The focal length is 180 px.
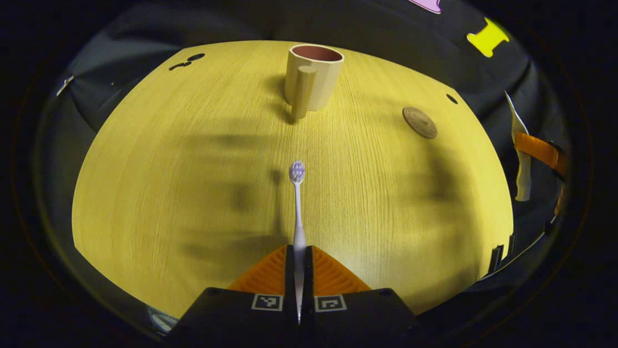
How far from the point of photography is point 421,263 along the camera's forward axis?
6.83 inches

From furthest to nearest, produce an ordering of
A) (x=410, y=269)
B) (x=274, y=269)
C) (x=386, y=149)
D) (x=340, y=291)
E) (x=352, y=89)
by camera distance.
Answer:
1. (x=352, y=89)
2. (x=386, y=149)
3. (x=410, y=269)
4. (x=274, y=269)
5. (x=340, y=291)

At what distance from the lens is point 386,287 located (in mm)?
155

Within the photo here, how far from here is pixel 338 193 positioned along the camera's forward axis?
0.202m

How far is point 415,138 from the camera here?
27.7 centimetres

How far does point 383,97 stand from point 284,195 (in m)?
0.310

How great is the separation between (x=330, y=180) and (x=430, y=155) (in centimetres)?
20.9

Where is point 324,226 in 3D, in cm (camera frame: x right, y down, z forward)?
(1.7, 6.3, 18.1)

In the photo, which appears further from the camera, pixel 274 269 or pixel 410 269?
pixel 410 269

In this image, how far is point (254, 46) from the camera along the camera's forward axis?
36.5 centimetres

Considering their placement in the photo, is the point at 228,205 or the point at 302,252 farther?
the point at 228,205

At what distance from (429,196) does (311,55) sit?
307mm

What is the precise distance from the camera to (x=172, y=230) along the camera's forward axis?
0.143 metres

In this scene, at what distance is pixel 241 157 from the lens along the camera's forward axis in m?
0.201

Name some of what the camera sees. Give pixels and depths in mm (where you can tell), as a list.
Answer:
- yellow wooden desktop [169, 189]: 163 mm
- handle [303, 93]: 184 mm
- round brown cork coaster [419, 121]: 304 mm
- thin lilac plastic toothbrush [297, 200]

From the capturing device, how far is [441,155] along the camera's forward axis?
0.274 m

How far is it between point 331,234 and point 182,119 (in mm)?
278

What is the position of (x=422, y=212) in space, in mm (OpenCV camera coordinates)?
(162, 61, 210)
